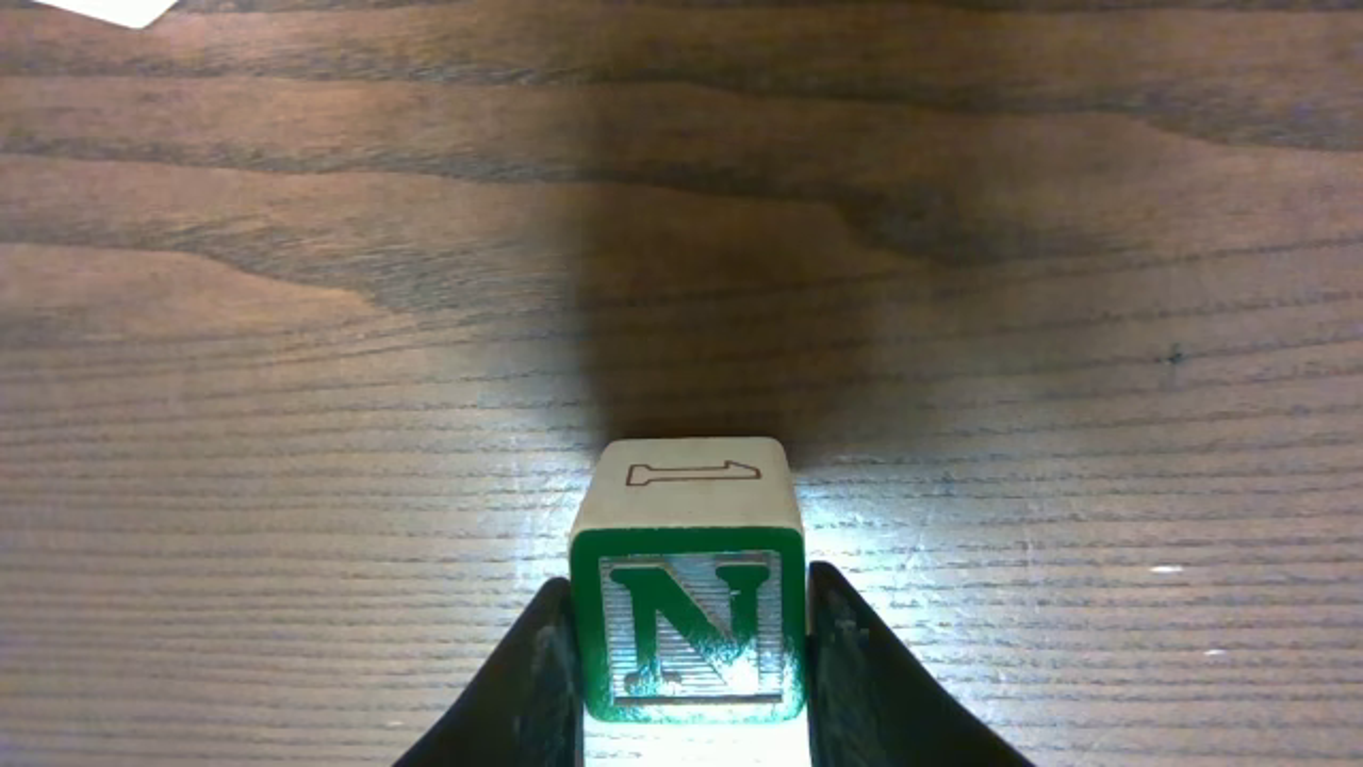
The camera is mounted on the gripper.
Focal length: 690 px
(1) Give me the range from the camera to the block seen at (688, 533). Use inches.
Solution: 3.5 inches.
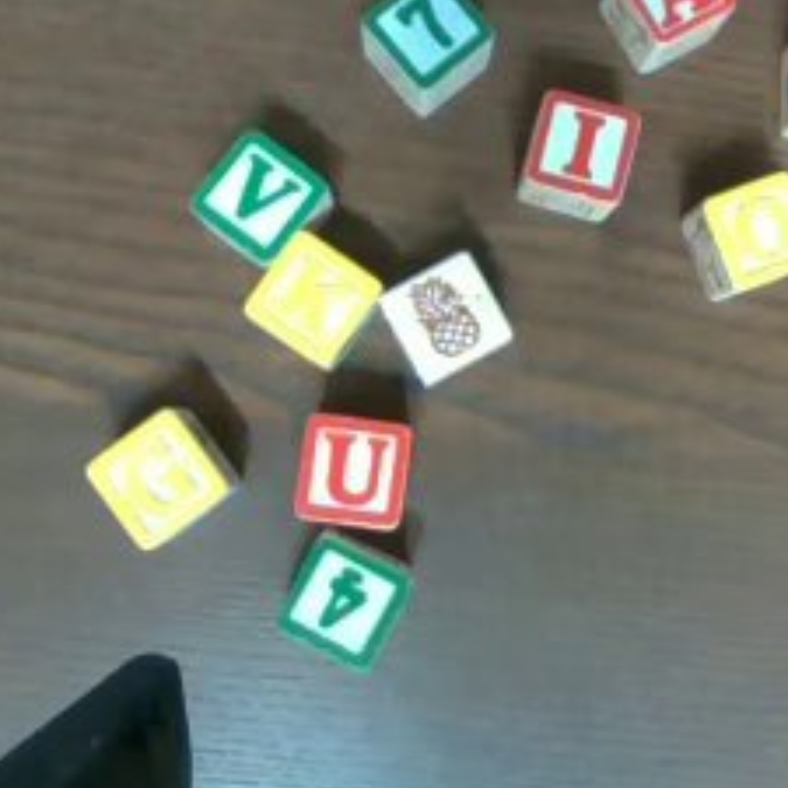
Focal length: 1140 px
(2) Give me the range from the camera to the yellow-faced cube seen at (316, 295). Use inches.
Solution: 13.1 inches.
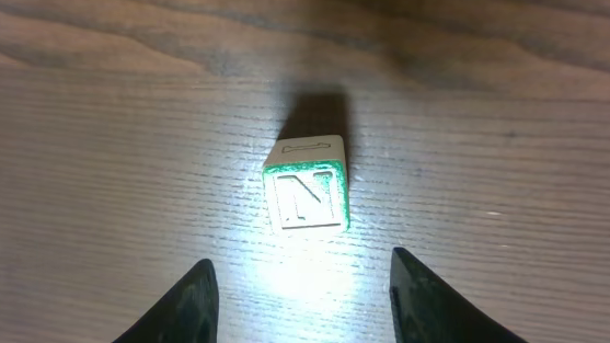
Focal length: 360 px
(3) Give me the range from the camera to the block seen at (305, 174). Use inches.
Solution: 5.0 inches.
